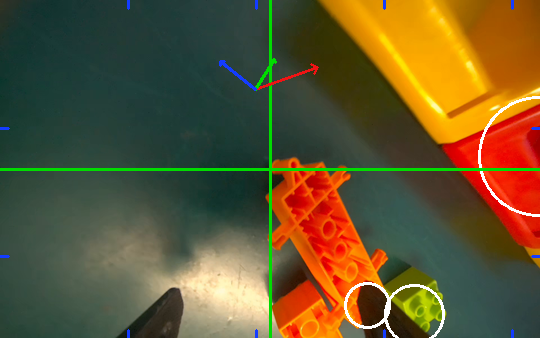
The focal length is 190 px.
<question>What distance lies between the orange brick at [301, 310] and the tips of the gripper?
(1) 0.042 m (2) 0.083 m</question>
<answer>1</answer>
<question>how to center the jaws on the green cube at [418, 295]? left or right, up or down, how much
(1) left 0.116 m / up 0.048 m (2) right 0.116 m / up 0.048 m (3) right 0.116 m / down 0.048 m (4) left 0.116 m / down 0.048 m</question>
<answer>3</answer>
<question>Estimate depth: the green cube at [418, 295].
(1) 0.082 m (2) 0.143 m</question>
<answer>2</answer>
